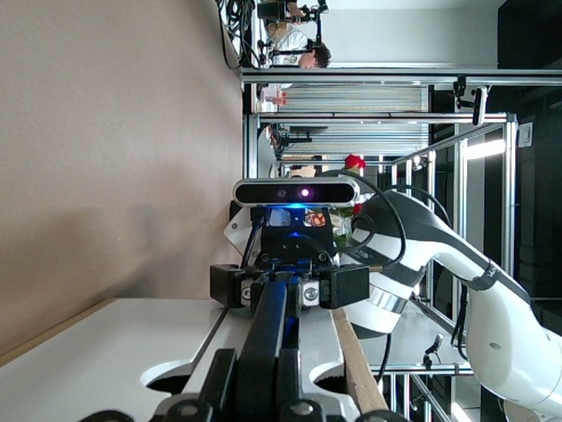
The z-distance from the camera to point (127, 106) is 47 cm.
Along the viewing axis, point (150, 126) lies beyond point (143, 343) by 25 cm.
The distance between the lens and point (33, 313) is 31 cm.
